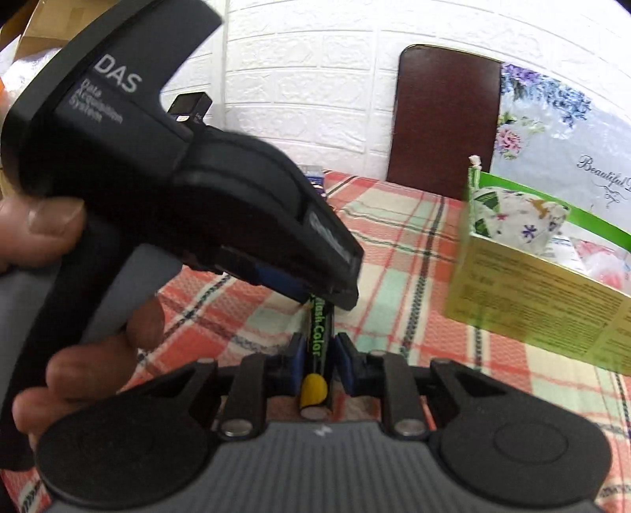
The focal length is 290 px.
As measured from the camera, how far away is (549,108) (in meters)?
0.30

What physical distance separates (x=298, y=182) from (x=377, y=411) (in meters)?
0.12

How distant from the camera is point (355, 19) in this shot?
36.3 centimetres

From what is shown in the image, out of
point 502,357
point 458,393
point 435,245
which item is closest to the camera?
point 458,393

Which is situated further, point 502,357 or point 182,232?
point 502,357

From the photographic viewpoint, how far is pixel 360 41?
38.4cm

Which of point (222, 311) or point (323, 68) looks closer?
point (222, 311)

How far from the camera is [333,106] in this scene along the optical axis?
0.47 m

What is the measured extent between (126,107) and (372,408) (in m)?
0.16

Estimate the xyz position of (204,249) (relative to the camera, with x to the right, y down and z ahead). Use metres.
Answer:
(-0.047, -0.009, 0.110)

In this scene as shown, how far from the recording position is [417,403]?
6.6 cm

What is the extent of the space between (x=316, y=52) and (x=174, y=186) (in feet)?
1.67

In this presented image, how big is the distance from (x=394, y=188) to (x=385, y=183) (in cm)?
3.1

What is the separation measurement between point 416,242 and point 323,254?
0.21m

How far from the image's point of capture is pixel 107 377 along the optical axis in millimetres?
79

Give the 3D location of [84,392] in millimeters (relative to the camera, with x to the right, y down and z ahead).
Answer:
(-83, 42, 70)

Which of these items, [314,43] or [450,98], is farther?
[314,43]

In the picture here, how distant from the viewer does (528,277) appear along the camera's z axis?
154 mm

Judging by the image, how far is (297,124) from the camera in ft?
1.67

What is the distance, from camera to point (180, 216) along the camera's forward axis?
8.8 cm

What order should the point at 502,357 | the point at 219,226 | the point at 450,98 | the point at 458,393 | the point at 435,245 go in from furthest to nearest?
the point at 450,98, the point at 435,245, the point at 502,357, the point at 219,226, the point at 458,393

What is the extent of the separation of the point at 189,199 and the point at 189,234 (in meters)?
0.03

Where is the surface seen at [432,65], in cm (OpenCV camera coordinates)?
(17.1, -32.4, 35.3)
